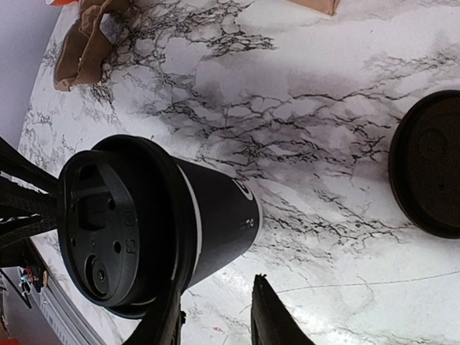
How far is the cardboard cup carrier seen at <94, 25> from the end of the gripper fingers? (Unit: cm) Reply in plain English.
Something like 32.8 cm.
